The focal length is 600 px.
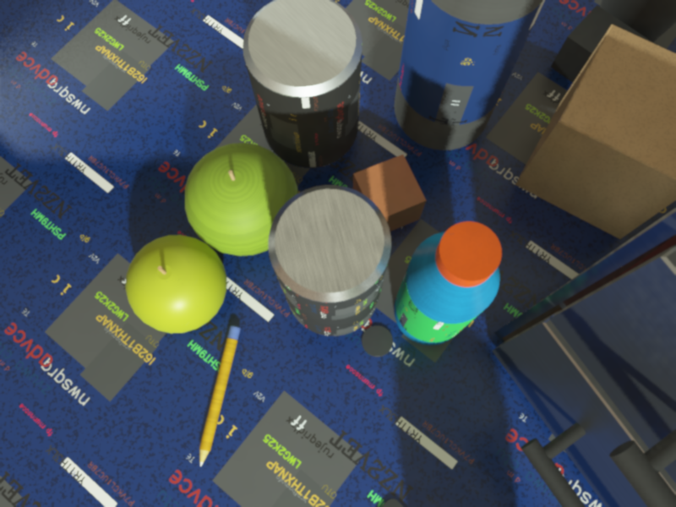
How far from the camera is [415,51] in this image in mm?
379

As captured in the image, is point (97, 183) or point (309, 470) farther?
point (97, 183)

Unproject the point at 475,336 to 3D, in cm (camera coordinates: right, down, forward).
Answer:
(9.7, 5.9, 42.6)

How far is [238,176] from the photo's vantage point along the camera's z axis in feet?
1.261

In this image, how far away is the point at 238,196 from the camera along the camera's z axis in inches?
15.04

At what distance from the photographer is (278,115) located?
15.39 inches

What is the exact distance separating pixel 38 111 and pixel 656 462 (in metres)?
0.479

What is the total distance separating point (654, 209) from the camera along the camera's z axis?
390 mm

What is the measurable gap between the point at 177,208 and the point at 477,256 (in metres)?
0.253

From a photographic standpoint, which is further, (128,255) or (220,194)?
(128,255)

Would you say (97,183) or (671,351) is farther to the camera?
(97,183)

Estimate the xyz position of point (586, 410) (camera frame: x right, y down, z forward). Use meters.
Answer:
(0.133, 0.084, 0.324)

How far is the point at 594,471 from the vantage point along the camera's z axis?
1.206ft

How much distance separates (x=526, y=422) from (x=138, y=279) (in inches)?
10.80

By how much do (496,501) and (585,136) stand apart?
24.0 centimetres

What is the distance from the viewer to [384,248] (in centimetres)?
31.8

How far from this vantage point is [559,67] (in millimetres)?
480

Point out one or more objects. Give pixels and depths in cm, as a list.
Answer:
- pen (219,392): 40.9 cm
- block (392,191): 41.7 cm
- coin (377,340): 42.4 cm
- box (612,138): 36.1 cm
